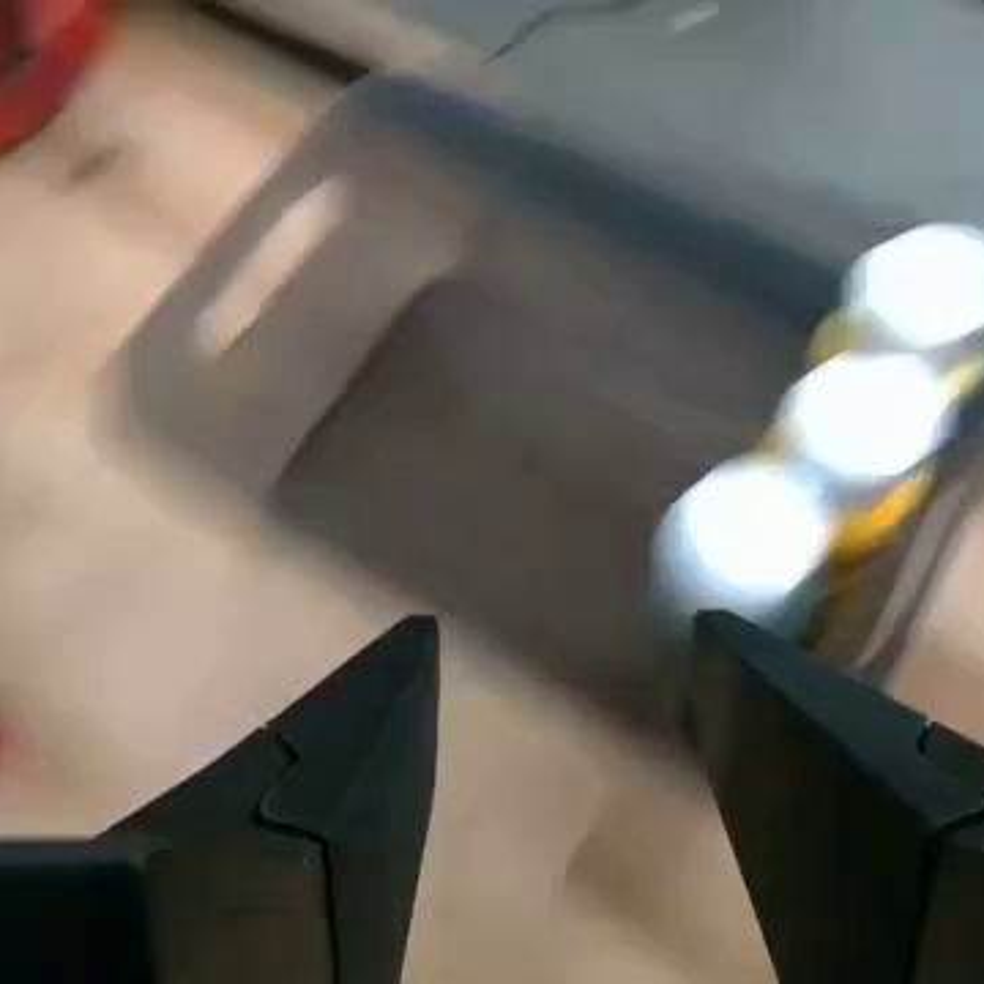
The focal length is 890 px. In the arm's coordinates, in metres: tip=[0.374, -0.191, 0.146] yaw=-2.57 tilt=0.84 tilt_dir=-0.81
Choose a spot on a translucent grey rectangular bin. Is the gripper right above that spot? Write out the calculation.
Translucent grey rectangular bin: at (517, 351)
Going straight down, the gripper lands at: (649, 801)
Error right in the image ≈ -0.034 m
Error up in the image ≈ 0.148 m
Image right, in the arm's axes = (cos(yaw), sin(yaw)) = (cos(-2.57), sin(-2.57)) = (-0.841, -0.541)
Image up, in the arm's axes = (-sin(yaw), cos(yaw)) = (0.541, -0.841)
Move = error right × image right + error up × image up = -0.034 × (-0.841, -0.541) + 0.148 × (0.541, -0.841) = (0.109, -0.106) m
Target = tip + move = (0.374, -0.191) + (0.109, -0.106) = (0.483, -0.297) m
Distance to move = √(0.109² + (-0.106)²) = 0.152 m
Lined up (within 0.02 m)? 0.152 ≥ 0.02, so no
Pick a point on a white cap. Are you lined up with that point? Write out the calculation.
White cap: at (865, 419)
Going straight down, the gripper lands at: (649, 801)
Error right in the image ≈ 0.050 m
Error up in the image ≈ 0.056 m
Image right, in the arm's axes = (cos(yaw), sin(yaw)) = (cos(-2.57), sin(-2.57)) = (-0.841, -0.541)
Image up, in the arm's axes = (-sin(yaw), cos(yaw)) = (0.541, -0.841)
Move = error right × image right + error up × image up = 0.050 × (-0.841, -0.541) + 0.056 × (0.541, -0.841) = (-0.012, -0.074) m
Target = tip + move = (0.374, -0.191) + (-0.012, -0.074) = (0.362, -0.265) m
Distance to move = √((-0.012)² + (-0.074)²) = 0.075 m
Lined up (within 0.02 m)? 0.075 ≥ 0.02, so no
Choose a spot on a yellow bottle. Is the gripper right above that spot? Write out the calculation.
Yellow bottle: at (936, 282)
Going straight down, the gripper lands at: (649, 801)
Error right in the image ≈ 0.068 m
Error up in the image ≈ 0.083 m
Image right, in the arm's axes = (cos(yaw), sin(yaw)) = (cos(-2.57), sin(-2.57)) = (-0.841, -0.541)
Image up, in the arm's axes = (-sin(yaw), cos(yaw)) = (0.541, -0.841)
Move = error right × image right + error up × image up = 0.068 × (-0.841, -0.541) + 0.083 × (0.541, -0.841) = (-0.012, -0.107) m
Target = tip + move = (0.374, -0.191) + (-0.012, -0.107) = (0.362, -0.298) m
Distance to move = √((-0.012)² + (-0.107)²) = 0.108 m
Lined up (within 0.02 m)? 0.108 ≥ 0.02, so no
